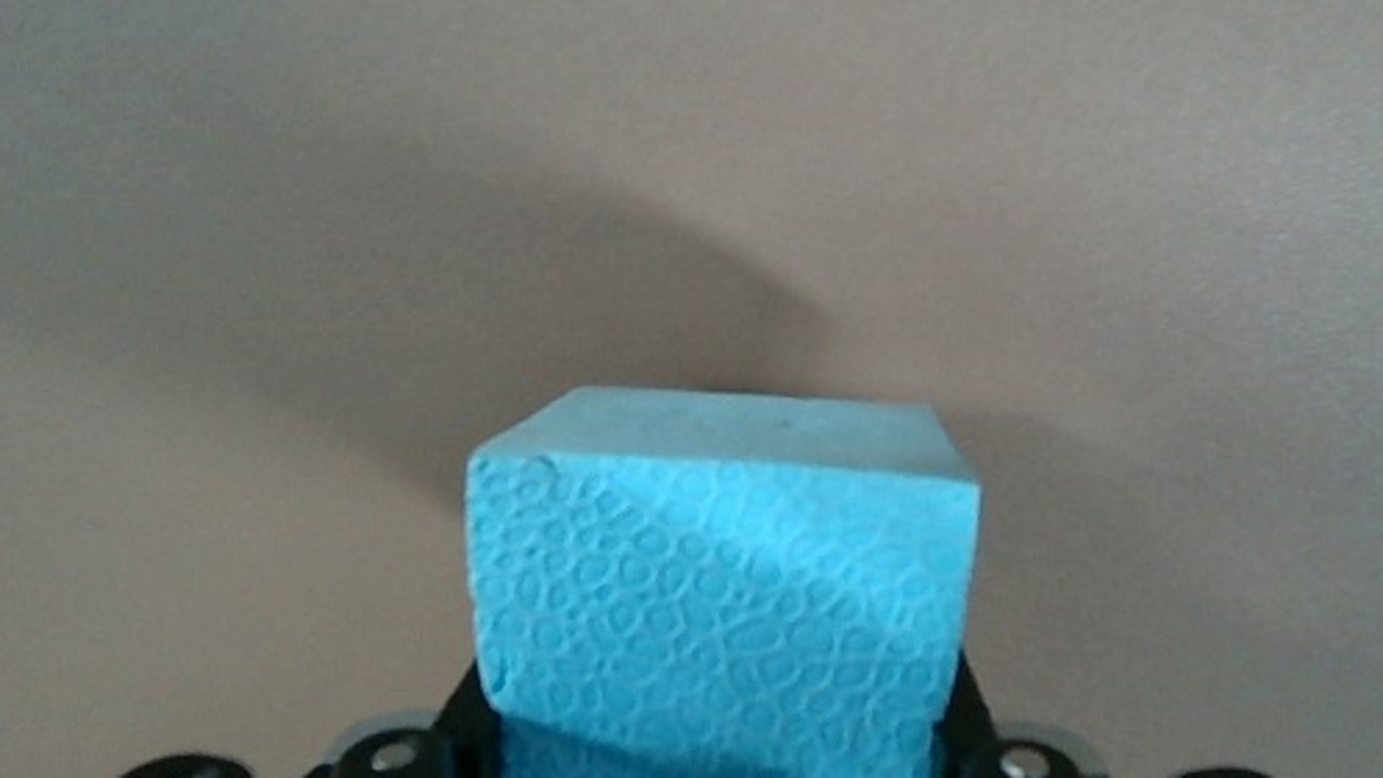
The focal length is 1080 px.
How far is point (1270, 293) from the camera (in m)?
0.21
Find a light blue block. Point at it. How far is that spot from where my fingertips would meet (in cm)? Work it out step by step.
Where the fingertips would meet: pixel (729, 697), depth ≈ 16.4 cm
Light blue block: pixel (717, 582), depth ≈ 12.4 cm
Ahead = object depth − fingertip depth = 12.4 − 16.4 = -4.0 cm
Right of the fingertips ≈ 0.1 cm
Down from the fingertips ≈ -2.8 cm
Distance = √(ahead² + right² + down²) = √((-4.0)² + 0.1² + (-2.8)²) = 4.9 cm
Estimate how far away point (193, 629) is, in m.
0.24
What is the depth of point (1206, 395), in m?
0.21
